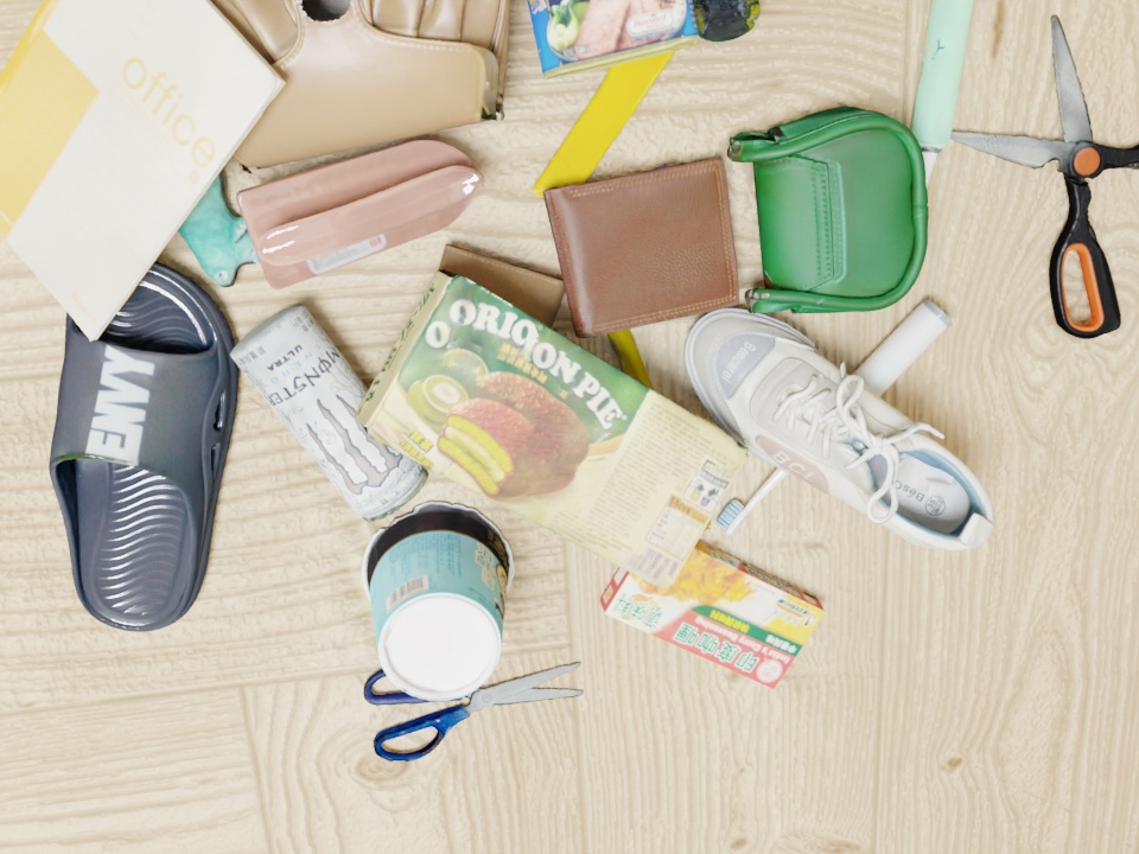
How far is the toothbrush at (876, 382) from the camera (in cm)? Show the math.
Opposite edges: (941, 308), (724, 532)
Real size parallel to the image plane ≈ 22.7 cm
Apparent size = √((941 − 724)² + (532 − 308)²) = 312 px
Focal length ≈ 1090 px
Depth = focal length × real size / apparent size = 1090 × 22.7 / 312 = 79.3 cm
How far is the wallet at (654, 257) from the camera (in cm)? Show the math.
Opposite edges: (559, 265), (732, 230)
Real size parallel to the image plane ≈ 11.7 cm
Apparent size = √((732 − 559)² + (265 − 230)²) = 177 px
Depth = focal length × real size / apparent size = 1090 × 11.7 / 177 = 72.1 cm
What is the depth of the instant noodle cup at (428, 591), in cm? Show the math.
Opposite edges: (437, 502), (437, 701)
Real size parallel to the image plane ≈ 13.7 cm
Apparent size = 701 − 502 = 199 px
Depth = focal length × real size / apparent size = 1090 × 13.7 / 199 = 75.0 cm
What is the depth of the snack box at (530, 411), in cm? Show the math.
Opposite edges: (396, 344), (708, 525)
Real size parallel to the image plane ≈ 23.7 cm
Apparent size = √((708 − 396)² + (525 − 344)²) = 361 px
Depth = focal length × real size / apparent size = 1090 × 23.7 / 361 = 71.6 cm
